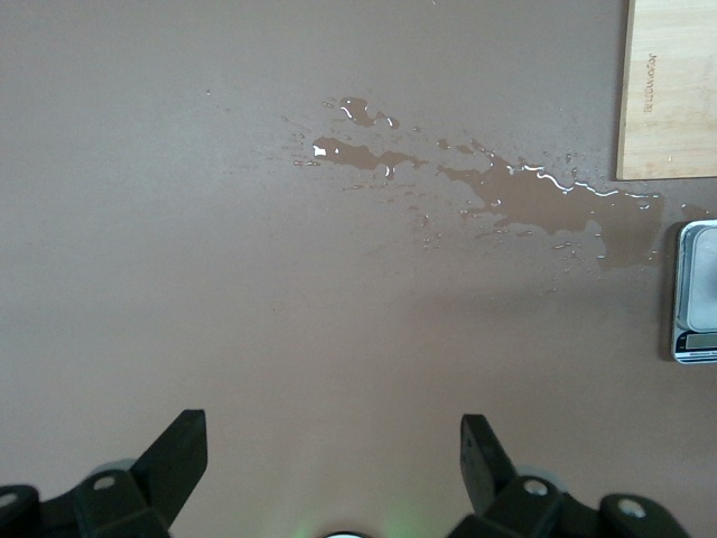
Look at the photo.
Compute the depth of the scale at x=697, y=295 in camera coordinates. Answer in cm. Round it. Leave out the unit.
58
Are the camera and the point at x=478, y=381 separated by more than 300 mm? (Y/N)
Y
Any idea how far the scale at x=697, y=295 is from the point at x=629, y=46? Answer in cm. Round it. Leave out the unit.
34
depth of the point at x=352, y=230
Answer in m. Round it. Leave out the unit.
0.61
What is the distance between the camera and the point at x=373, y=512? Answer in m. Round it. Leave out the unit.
0.69
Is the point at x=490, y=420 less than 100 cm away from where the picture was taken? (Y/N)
Y
